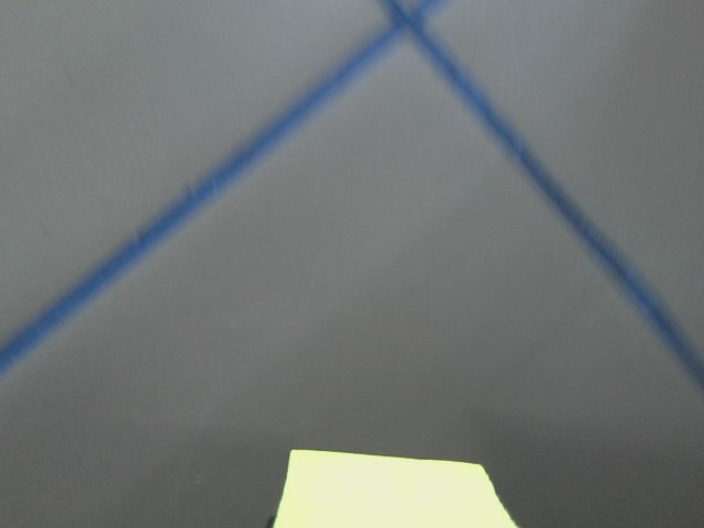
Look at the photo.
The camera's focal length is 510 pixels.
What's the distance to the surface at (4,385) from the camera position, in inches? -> 9 in
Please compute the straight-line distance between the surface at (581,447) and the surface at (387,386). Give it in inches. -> 4 in
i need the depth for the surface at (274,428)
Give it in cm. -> 24 cm
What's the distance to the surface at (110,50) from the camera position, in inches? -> 10 in
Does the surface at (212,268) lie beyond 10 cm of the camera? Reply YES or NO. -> YES
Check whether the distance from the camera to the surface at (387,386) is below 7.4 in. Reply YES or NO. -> NO
